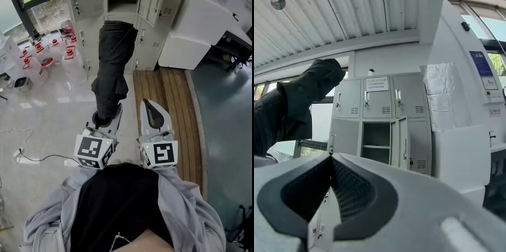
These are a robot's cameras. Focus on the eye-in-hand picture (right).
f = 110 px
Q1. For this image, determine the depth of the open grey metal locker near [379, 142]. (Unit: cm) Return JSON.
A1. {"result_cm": 142.9}

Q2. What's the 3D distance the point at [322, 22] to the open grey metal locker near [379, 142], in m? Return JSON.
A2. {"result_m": 1.951}

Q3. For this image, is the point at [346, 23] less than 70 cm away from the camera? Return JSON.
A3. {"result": false}

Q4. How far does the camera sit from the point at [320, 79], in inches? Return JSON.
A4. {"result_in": 6.6}

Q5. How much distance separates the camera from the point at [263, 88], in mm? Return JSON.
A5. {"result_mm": 1929}

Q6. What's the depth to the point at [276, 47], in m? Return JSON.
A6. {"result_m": 1.312}

